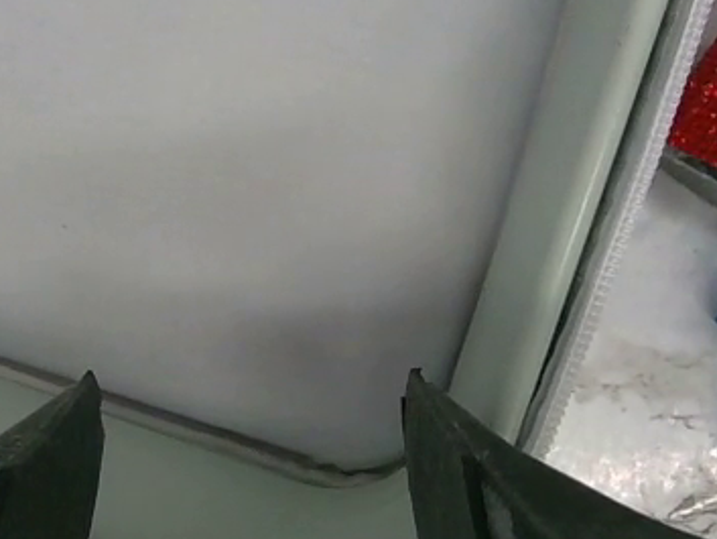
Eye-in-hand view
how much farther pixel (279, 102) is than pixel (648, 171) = 7.8 cm.
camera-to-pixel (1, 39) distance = 21.4 cm.
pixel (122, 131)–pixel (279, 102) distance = 4.3 cm.
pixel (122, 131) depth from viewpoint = 21.1 cm.
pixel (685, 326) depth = 22.0 cm.
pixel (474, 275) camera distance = 21.2 cm.
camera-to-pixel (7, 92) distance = 21.5 cm.
